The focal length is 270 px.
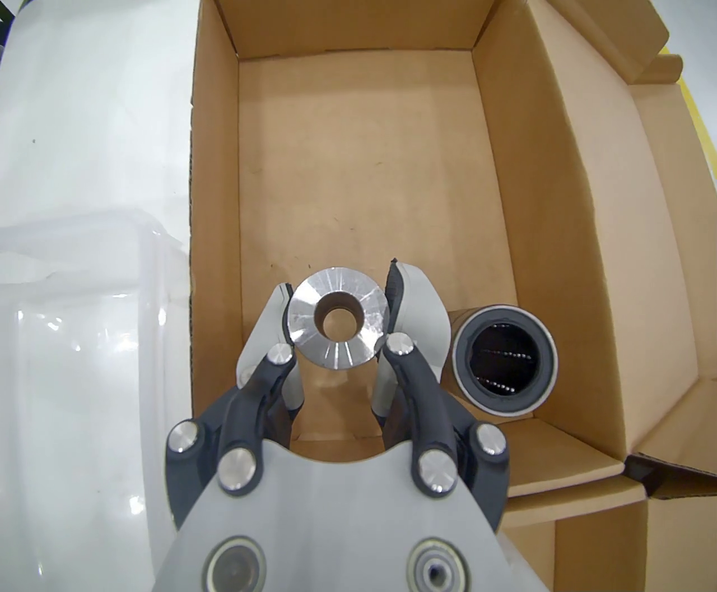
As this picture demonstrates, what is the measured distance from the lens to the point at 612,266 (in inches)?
5.27

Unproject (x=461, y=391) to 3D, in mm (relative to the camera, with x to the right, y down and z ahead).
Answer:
(51, 47, 119)

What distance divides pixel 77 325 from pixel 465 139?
331mm

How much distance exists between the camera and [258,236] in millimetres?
198

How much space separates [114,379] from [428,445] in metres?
0.228

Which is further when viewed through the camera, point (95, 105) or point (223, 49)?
point (95, 105)

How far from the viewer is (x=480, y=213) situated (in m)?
0.201

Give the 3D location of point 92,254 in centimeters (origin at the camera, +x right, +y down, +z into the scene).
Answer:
(-19.6, -2.5, 19.6)

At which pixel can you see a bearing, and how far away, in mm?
[506, 359], 134 mm

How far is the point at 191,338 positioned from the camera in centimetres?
12.5

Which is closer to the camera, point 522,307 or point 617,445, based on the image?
point 617,445

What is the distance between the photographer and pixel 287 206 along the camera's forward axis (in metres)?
0.201

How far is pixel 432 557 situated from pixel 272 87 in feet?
0.919

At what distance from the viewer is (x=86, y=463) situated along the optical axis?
179 millimetres

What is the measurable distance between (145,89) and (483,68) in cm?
28.5

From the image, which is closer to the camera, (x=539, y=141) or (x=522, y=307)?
(x=539, y=141)

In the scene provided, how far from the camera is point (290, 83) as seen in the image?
213 millimetres

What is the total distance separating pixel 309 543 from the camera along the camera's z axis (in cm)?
4.7

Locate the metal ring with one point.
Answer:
(366,302)
